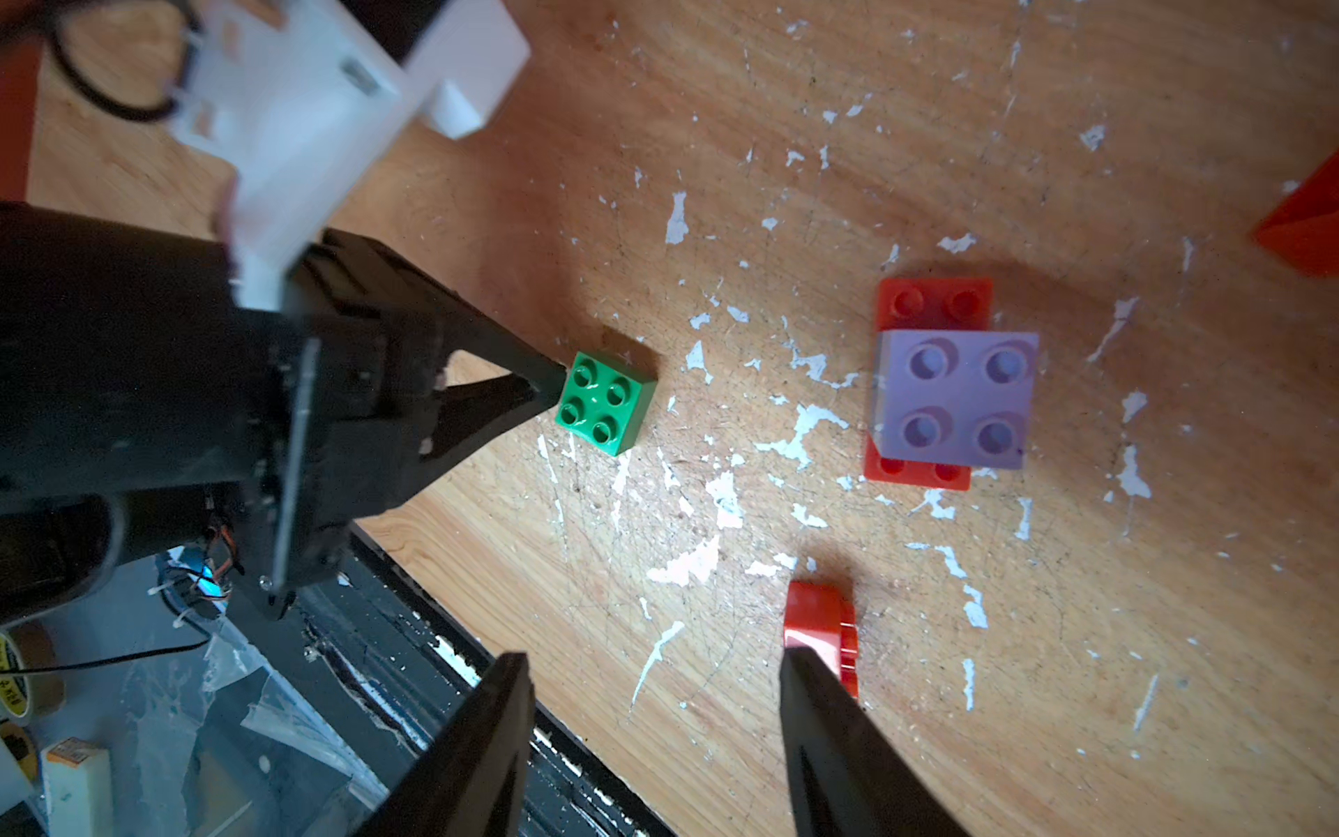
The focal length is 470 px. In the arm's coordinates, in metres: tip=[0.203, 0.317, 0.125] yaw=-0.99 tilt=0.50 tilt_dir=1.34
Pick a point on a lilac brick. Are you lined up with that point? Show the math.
Lilac brick: at (957, 399)
Where the gripper would land: (751, 511)
Gap right in the image ≈ 0.060 m
Gap up in the image ≈ 0.051 m
Image right, in the arm's axes = (cos(yaw), sin(yaw)) = (cos(-0.99), sin(-0.99)) = (0.549, -0.836)
Image up, in the arm's axes = (-sin(yaw), cos(yaw)) = (0.836, 0.549)
Move = gap right × image right + gap up × image up = 0.060 × (0.549, -0.836) + 0.051 × (0.836, 0.549) = (0.076, -0.022) m
Goal = tip + move = (0.203, 0.317) + (0.076, -0.022) = (0.279, 0.295) m
Distance to move = √(0.076² + (-0.022)²) = 0.079 m
Lined up (within 0.02 m)? 0.079 ≥ 0.02, so no
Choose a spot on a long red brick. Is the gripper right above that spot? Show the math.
Long red brick: at (936, 301)
Where the gripper would land: (751, 511)
Gap right in the image ≈ 0.060 m
Gap up in the image ≈ 0.077 m
Image right, in the arm's axes = (cos(yaw), sin(yaw)) = (cos(-0.99), sin(-0.99)) = (0.549, -0.836)
Image up, in the arm's axes = (-sin(yaw), cos(yaw)) = (0.836, 0.549)
Move = gap right × image right + gap up × image up = 0.060 × (0.549, -0.836) + 0.077 × (0.836, 0.549) = (0.097, -0.008) m
Goal = tip + move = (0.203, 0.317) + (0.097, -0.008) = (0.300, 0.309) m
Distance to move = √(0.097² + (-0.008)²) = 0.097 m
Lined up (within 0.02 m)? 0.097 ≥ 0.02, so no
